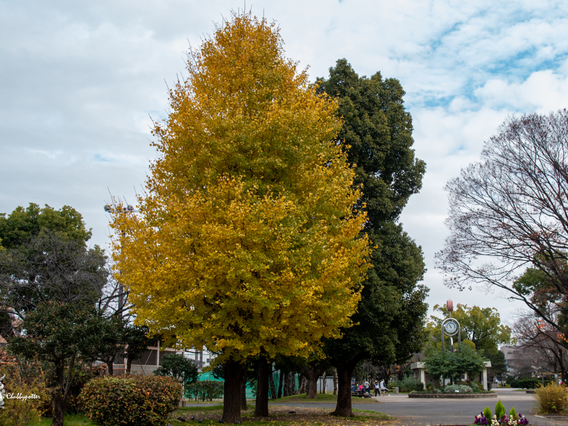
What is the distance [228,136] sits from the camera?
1167 cm

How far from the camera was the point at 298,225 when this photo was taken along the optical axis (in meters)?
11.2

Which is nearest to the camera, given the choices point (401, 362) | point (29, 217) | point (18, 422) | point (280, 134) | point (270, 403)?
point (18, 422)

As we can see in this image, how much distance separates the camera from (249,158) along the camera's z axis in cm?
1221

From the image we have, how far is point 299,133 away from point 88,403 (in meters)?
8.16

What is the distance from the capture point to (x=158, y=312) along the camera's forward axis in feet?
33.9

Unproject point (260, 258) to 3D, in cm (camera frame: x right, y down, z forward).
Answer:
(-53, 104, 1038)

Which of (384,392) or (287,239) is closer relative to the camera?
(287,239)

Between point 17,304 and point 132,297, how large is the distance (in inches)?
567

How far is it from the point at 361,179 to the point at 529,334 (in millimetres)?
20150

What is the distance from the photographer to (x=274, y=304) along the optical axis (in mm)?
10188

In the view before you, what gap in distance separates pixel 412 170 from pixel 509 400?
18.5 m

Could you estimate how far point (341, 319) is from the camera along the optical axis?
1183cm

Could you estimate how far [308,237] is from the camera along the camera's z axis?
36.8 feet

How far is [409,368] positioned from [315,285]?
6395cm

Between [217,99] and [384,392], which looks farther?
[384,392]

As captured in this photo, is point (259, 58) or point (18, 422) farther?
point (259, 58)

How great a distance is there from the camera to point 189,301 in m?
10.6

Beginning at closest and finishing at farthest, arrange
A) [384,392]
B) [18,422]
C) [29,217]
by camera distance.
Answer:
[18,422]
[29,217]
[384,392]

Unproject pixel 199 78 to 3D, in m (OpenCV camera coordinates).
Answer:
(-2.54, -4.05, 13.67)

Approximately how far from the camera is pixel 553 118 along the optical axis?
1637 centimetres

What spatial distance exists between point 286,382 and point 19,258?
20579 mm

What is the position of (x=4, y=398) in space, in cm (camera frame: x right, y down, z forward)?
(-593, 392, 959)
